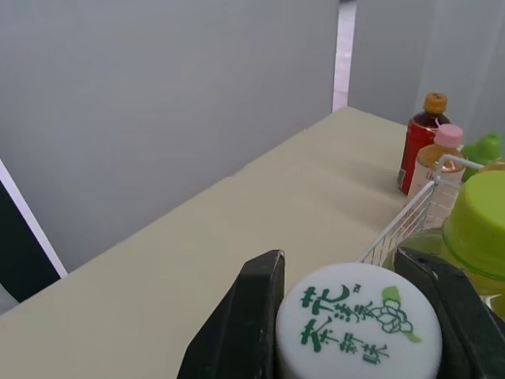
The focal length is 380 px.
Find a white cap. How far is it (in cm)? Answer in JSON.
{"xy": [358, 335], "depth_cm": 6.7}
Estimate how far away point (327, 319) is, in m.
0.07
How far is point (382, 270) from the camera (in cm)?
8.0
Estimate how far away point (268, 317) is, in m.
0.07
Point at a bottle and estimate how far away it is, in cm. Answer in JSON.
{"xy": [423, 126], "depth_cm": 51.7}
